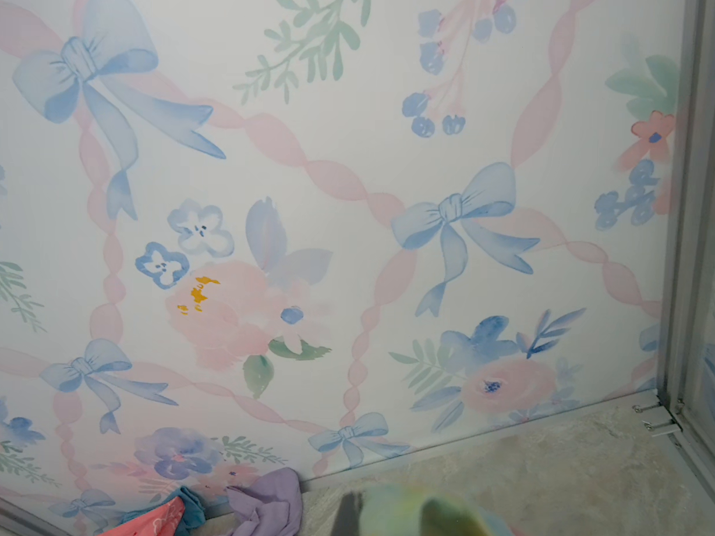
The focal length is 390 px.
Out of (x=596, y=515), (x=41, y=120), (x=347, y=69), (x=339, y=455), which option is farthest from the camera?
(x=339, y=455)

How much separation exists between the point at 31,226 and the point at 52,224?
0.025 metres

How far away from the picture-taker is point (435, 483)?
0.610 metres

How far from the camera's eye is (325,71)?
376mm

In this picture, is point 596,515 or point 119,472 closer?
point 596,515

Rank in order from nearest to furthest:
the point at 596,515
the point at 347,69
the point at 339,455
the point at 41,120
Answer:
the point at 347,69, the point at 41,120, the point at 596,515, the point at 339,455

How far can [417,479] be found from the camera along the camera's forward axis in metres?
0.625

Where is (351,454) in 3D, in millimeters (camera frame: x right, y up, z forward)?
(-12, -318, 691)

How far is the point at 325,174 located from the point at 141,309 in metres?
0.304

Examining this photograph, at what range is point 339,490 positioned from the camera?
66.7cm

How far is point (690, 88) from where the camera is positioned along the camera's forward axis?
37.2cm

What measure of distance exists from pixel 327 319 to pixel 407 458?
0.302 metres

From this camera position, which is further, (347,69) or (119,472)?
(119,472)

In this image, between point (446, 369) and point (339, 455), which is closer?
point (446, 369)

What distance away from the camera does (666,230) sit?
1.505ft

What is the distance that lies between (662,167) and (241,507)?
79.1cm

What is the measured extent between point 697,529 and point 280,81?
66.5 centimetres

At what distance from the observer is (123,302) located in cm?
51.5

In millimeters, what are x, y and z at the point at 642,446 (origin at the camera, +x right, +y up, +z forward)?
(404, -237, 531)

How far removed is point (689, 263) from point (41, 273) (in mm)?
778

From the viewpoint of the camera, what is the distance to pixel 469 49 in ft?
1.200

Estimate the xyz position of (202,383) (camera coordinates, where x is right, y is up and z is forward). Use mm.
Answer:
(-235, -166, 592)

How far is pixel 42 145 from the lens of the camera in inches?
16.31
